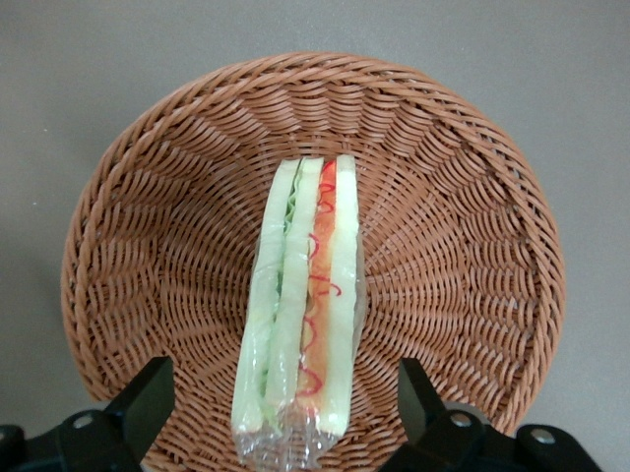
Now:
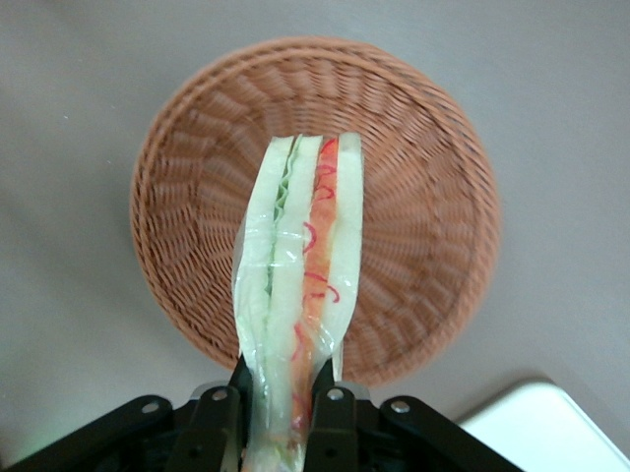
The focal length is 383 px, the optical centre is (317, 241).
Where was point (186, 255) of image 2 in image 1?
[141, 333]
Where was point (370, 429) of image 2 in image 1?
on the gripper
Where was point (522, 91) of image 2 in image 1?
[566, 139]
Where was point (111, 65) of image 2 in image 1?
[46, 75]
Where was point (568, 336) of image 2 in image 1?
[610, 422]
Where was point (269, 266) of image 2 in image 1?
moved
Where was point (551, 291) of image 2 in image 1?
[592, 369]
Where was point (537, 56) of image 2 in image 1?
[585, 100]
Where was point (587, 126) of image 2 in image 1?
out of view
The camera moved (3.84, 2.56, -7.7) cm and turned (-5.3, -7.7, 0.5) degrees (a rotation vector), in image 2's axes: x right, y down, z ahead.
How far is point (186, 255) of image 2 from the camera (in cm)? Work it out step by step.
Match in image 1: (141, 333)
Lens distortion: small
Corrected for the turn = (141, 333) rotated by (5.3, 7.7, -0.5) degrees = (203, 294)
Parallax in y = 294 − 255 = 39 px
Pixels from centre = 294 − 241 = 53 px
Depth = (focal length × move down − pixels from centre × move ahead) / parallax = (383 × 2.56 − 53 × (-7.7)) / 39 = (980.48 − (-408.1)) / 39 = 1388.58 / 39 = 35.6 cm
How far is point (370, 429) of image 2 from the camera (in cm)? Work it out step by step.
Match in image 1: it moves with the camera, so can't triangulate
Depth by eye ≈ 10.7 cm
